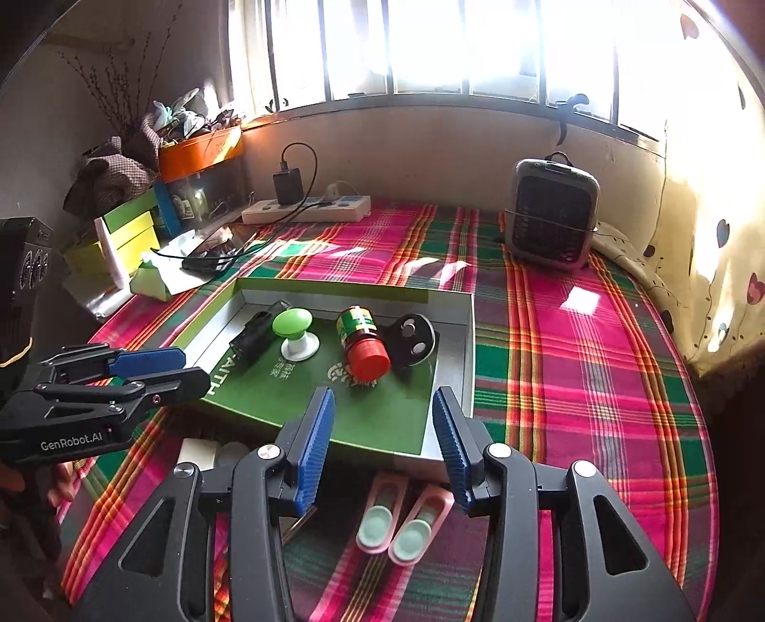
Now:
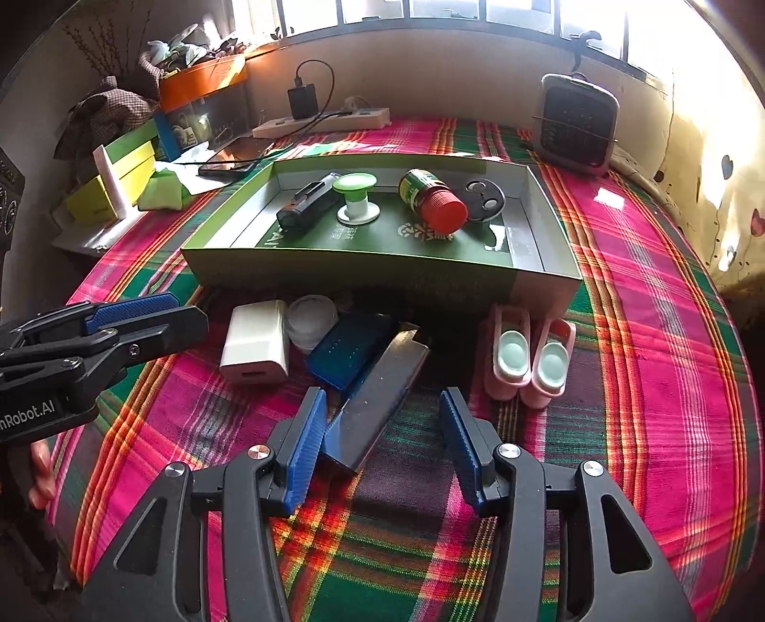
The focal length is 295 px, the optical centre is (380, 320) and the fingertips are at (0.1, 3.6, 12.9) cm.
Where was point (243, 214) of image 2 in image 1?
[208, 331]
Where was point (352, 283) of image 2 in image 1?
[265, 438]
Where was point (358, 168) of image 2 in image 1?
[308, 294]
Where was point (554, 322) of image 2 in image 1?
[431, 498]
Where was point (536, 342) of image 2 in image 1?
[405, 515]
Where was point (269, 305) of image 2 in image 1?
[207, 444]
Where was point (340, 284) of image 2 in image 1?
[260, 435]
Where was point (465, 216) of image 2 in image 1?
[387, 367]
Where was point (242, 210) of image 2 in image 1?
[207, 327]
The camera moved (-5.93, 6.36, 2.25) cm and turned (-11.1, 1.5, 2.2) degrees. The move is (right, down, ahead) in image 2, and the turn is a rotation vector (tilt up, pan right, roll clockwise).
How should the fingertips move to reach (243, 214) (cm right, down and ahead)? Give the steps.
Same point in image 1: (208, 331)
Lens distortion: too large to triangulate
Depth by eye ~ 22.3 cm
Right of the camera ~ -11.9 cm
Down from the camera ~ -9.2 cm
From the fingertips = (right, down, depth) - fingertips = (-11.9, -9.2, 22.3) - (0.1, 3.6, 12.9) = (-12.0, -12.8, 9.4) cm
Between the fingers? no
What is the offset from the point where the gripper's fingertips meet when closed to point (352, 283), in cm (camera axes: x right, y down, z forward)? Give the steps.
Same point in image 1: (265, 438)
Lens distortion: too large to triangulate
Depth by eye ~ 15.7 cm
Right of the camera = (x - centre x) * depth / focal length = (352 - 380) * 15.7 / 295 = -1.5 cm
Down from the camera = (y - centre y) * depth / focal length = (283 - 320) * 15.7 / 295 = -2.0 cm
From the fingertips = (right, down, depth) - fingertips = (-1.5, -2.0, 15.7) - (0.1, 3.6, 12.9) = (-1.6, -5.6, 2.8) cm
Between the fingers? no
